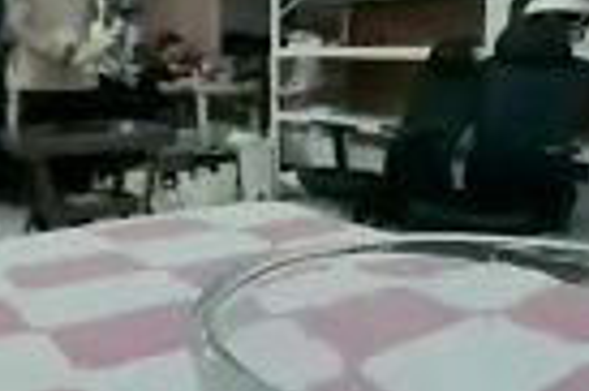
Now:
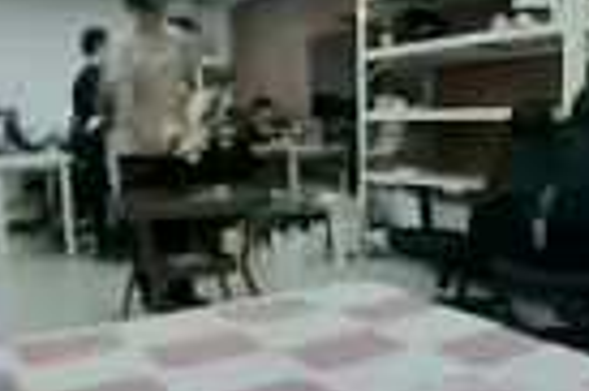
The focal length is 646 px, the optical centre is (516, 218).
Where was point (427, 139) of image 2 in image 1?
[342, 78]
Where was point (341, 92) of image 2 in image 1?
[253, 29]
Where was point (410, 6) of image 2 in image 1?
out of view
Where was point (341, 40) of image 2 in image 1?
out of view
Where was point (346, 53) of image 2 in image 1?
out of view
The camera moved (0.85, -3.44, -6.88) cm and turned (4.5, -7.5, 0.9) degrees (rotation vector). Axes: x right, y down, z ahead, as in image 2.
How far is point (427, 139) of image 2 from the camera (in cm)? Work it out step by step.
In image 1: (342, 78)
Lens distortion: small
Corrected for the turn = (342, 78) rotated by (-4.5, 7.5, -0.9) degrees = (430, 135)
Disparity in y = 135 − 139 = -4 px, too small to triangulate
Depth by eye ≈ 463.2 cm
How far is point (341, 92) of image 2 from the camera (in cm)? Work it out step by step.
In image 1: (253, 29)
Lens distortion: too large to triangulate
Depth by eye ≈ 524.6 cm
